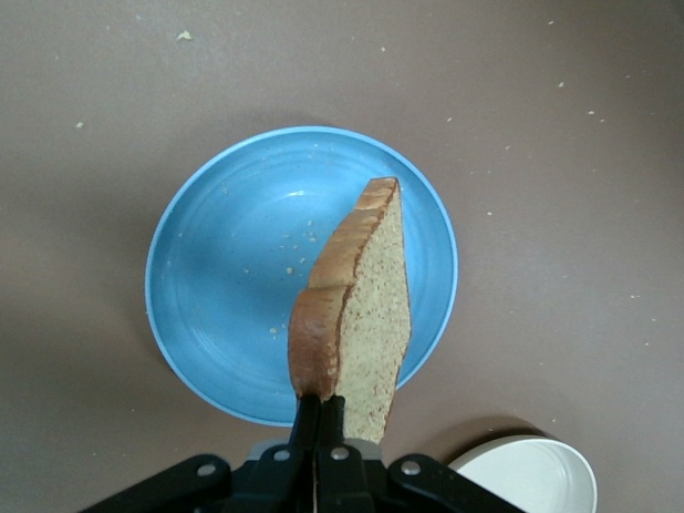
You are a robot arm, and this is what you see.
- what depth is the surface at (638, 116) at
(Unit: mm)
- Looks like 332 mm.
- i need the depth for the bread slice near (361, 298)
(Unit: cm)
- Close to 17.2 cm.
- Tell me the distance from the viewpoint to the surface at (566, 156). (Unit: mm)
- The camera is 325 mm from the surface at (566, 156).
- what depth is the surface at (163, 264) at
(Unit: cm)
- About 24.7 cm.
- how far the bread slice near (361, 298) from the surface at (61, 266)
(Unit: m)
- ~0.195 m
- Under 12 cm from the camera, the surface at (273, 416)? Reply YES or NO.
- NO
